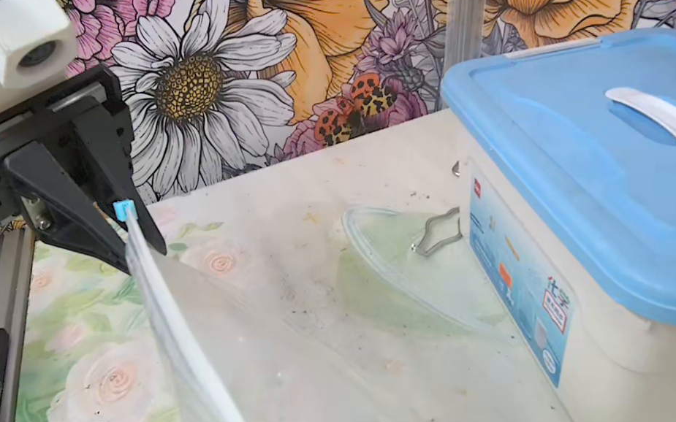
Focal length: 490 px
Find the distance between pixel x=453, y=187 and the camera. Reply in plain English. Pixel x=453, y=187 is at a depth of 66.3 centimeters.
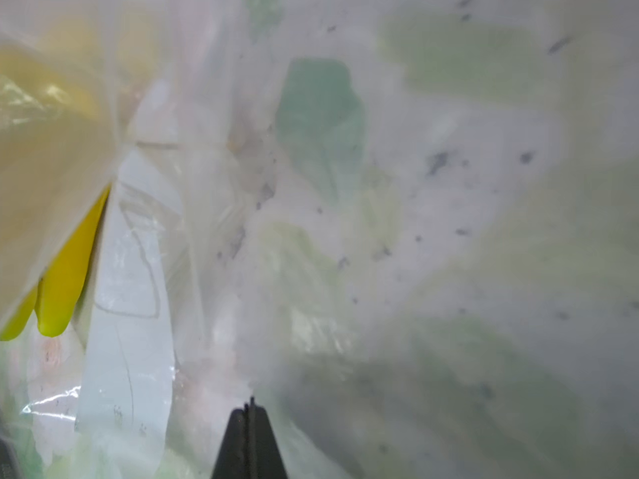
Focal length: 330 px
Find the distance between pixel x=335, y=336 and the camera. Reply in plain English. Pixel x=335, y=336 is at a depth of 9.8 centimeters.
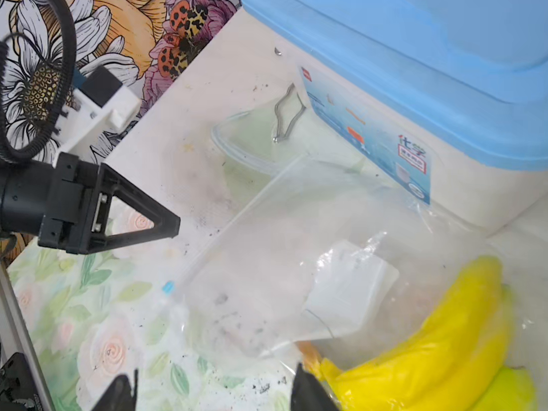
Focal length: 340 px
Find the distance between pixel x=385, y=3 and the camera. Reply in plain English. Pixel x=385, y=3 is at a depth of 28.0 centimeters.
